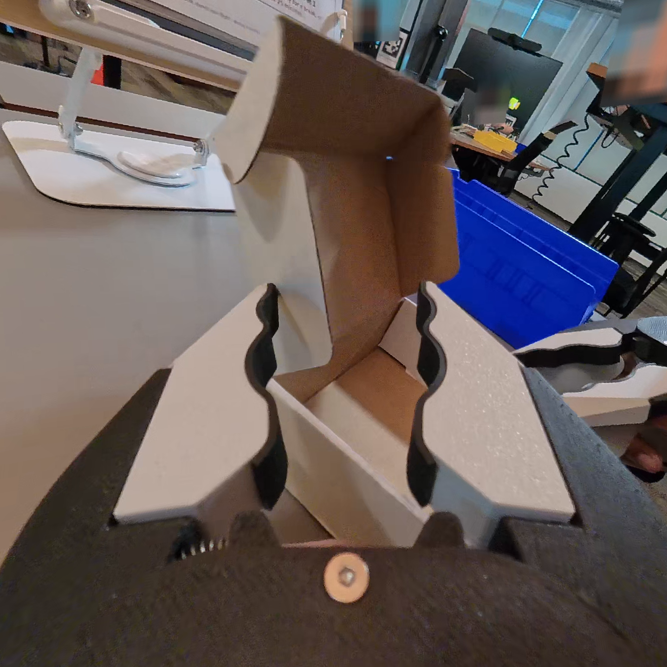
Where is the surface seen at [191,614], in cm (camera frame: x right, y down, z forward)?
(-1.7, 3.5, 4.9)

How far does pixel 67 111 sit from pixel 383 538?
432 millimetres

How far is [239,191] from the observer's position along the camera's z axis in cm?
14.2

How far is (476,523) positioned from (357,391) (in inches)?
8.00

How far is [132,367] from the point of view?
0.222 meters

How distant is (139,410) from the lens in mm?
83

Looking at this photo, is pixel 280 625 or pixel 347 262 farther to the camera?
pixel 347 262

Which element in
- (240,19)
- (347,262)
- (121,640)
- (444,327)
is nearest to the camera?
(121,640)

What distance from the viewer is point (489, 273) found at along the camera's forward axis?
0.406m

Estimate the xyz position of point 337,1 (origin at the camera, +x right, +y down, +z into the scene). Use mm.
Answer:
(6, -333, 365)

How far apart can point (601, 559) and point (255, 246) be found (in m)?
0.134

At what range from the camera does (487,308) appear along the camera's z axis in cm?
42.3

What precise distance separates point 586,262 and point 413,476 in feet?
1.855

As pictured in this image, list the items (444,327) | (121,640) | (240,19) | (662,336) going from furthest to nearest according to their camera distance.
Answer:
(240,19)
(662,336)
(444,327)
(121,640)

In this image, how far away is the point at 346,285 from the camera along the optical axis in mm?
200

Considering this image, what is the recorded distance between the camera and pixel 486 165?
3.630 metres

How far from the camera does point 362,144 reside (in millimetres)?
182

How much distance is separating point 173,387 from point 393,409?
199 millimetres

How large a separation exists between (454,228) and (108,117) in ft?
1.640

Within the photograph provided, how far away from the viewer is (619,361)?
269mm

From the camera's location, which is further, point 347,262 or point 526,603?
point 347,262

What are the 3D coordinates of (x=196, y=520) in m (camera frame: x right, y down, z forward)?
(-0.022, 0.030, 0.064)

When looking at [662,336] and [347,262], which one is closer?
[347,262]
